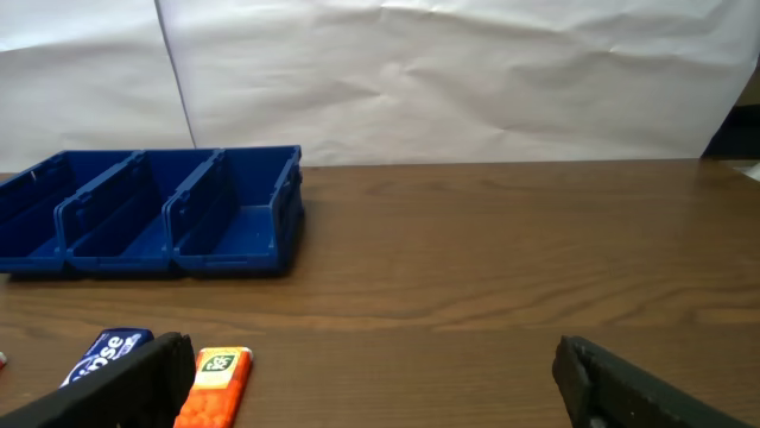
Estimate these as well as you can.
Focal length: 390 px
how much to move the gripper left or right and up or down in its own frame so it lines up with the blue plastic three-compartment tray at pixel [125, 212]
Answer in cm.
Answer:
28.3 centimeters left / 12.2 centimeters down
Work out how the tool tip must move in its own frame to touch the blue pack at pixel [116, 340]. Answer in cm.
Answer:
19.2 centimeters left / 13.7 centimeters down / 12.7 centimeters forward
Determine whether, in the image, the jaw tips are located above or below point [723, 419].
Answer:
above
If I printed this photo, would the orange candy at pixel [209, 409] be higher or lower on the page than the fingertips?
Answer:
lower
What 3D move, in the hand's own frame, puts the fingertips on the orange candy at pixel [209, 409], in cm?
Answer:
10.9 centimeters left / 14.9 centimeters down / 8.3 centimeters forward
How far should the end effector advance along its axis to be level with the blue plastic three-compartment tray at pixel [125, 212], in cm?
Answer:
~29.8 centimeters
